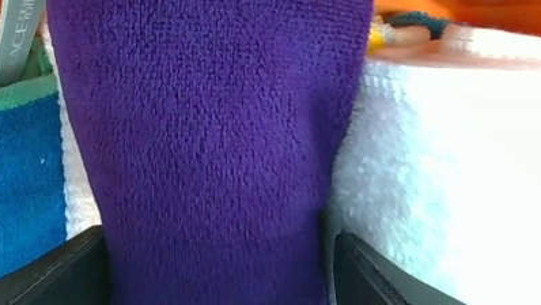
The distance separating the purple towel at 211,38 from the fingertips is 0.06 meters.
